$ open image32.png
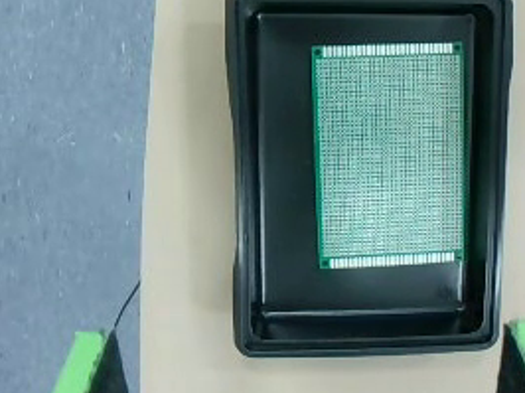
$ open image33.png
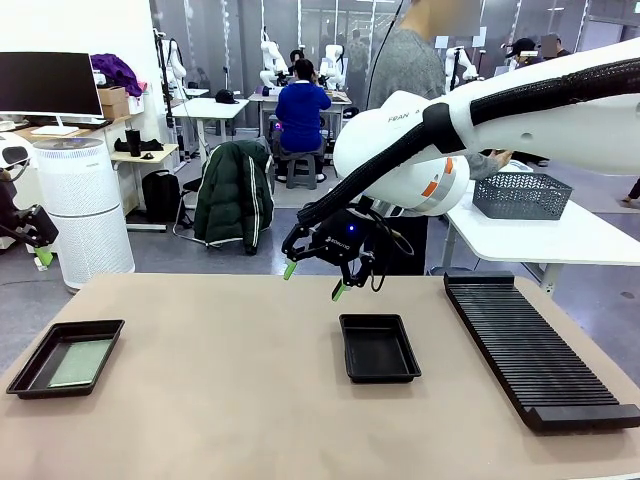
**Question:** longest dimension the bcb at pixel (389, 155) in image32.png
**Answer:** Approx. 4.7in

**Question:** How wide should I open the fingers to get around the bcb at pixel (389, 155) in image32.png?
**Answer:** Approx. 3.1in

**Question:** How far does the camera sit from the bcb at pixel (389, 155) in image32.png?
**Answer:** Approx. 14.6in

